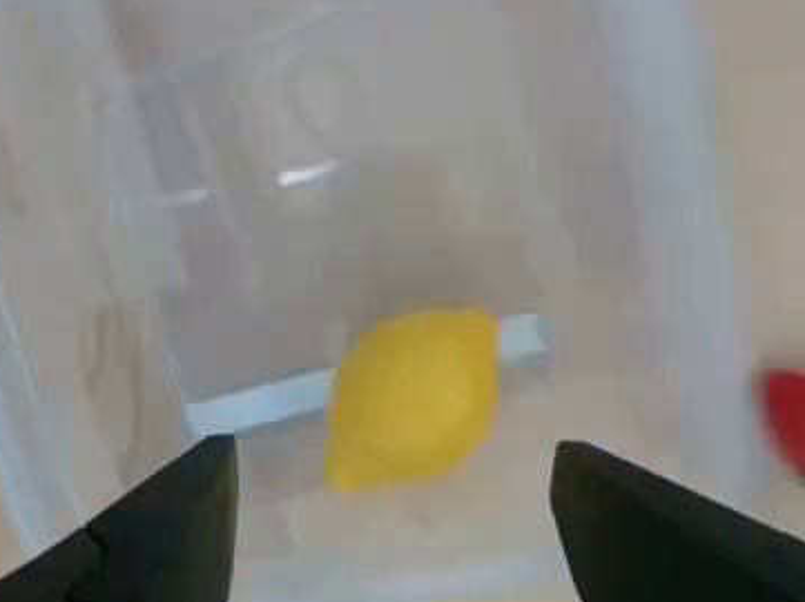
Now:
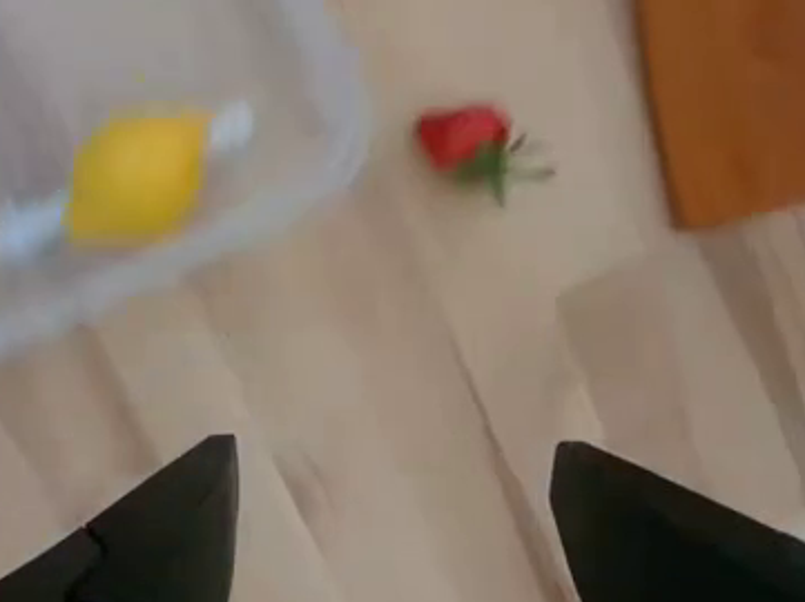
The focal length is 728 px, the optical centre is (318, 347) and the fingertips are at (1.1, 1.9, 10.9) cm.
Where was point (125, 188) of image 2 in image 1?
[400, 430]
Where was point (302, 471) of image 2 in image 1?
out of view
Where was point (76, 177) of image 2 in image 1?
[339, 394]
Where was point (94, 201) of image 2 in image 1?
[356, 435]
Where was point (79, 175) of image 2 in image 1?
[343, 392]
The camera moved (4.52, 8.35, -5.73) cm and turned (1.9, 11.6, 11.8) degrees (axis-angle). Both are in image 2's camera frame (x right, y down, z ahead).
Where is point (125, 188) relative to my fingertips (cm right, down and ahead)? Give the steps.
Same point in image 1: (400, 430)
Lens distortion: small
With the camera's turn undone = (400, 430) rotated by (-1.9, -11.6, -11.8) degrees = (271, 451)
Disparity in y = 451 - 188 = 263 px
Pixels from centre = 451 - 347 = 104 px
Depth = (focal length × move down - pixels from centre × move ahead) / disparity = (728 × 8.35 - 104 × (-5.73)) / 263 = (6078.8 - (-595.92)) / 263 = 6674.72 / 263 = 25.4 cm
Right of the camera = (x - centre x) × depth / focal length = (125 - 318) × 25.4 / 728 = -6.7 cm
Down from the camera = (y - centre y) × depth / focal length = (188 - 347) × 25.4 / 728 = -5.5 cm
From the fingertips = (right, down, depth) - fingertips = (-6.7, -5.5, 25.4) - (1.1, 1.9, 10.9) = (-7.8, -7.4, 14.5) cm
Between the fingers? no
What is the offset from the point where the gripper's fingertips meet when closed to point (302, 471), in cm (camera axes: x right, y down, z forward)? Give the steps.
Same point in image 1: out of view, so can't triangulate
Depth ≈ 31.6 cm
Right of the camera = (x - centre x) × depth / focal length = (302 - 318) × 31.6 / 728 = -0.7 cm
Down from the camera = (y - centre y) × depth / focal length = (471 - 347) × 31.6 / 728 = 5.4 cm
From the fingertips = (right, down, depth) - fingertips = (-0.7, 5.4, 31.6) - (1.1, 1.9, 10.9) = (-1.8, 3.5, 20.7) cm
Between the fingers? no
